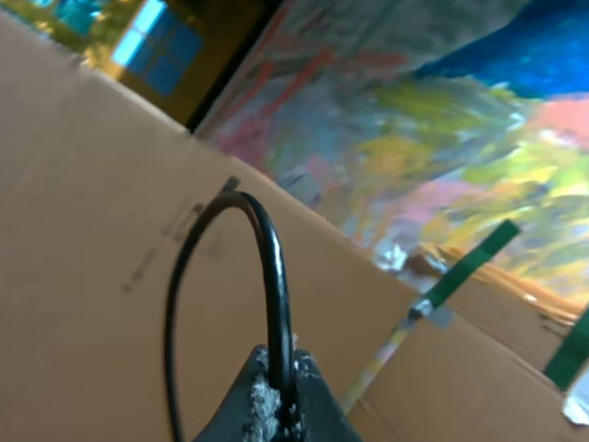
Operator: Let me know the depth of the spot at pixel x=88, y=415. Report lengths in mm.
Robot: 628
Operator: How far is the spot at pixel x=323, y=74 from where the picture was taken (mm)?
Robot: 1743
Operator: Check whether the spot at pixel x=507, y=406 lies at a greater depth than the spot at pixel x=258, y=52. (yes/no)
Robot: No
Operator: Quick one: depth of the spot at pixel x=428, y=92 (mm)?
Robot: 1307
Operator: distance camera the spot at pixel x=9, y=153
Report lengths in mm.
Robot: 428
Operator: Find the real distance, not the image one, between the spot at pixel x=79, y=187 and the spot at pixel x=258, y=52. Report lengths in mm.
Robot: 1958
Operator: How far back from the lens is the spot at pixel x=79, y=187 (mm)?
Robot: 480
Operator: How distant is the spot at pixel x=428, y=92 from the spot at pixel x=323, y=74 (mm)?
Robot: 574
